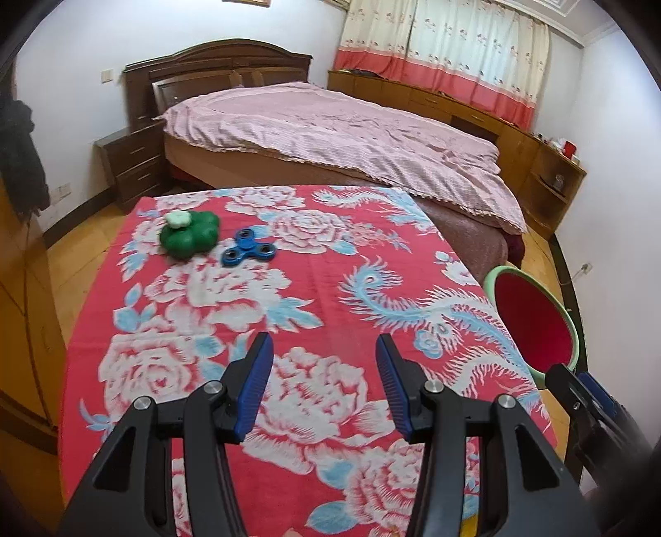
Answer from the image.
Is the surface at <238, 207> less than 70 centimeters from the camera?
yes
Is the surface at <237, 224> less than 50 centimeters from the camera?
yes
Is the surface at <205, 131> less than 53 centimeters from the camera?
no
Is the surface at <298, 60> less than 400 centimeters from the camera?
yes
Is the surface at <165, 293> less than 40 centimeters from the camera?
yes
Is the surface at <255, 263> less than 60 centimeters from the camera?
yes
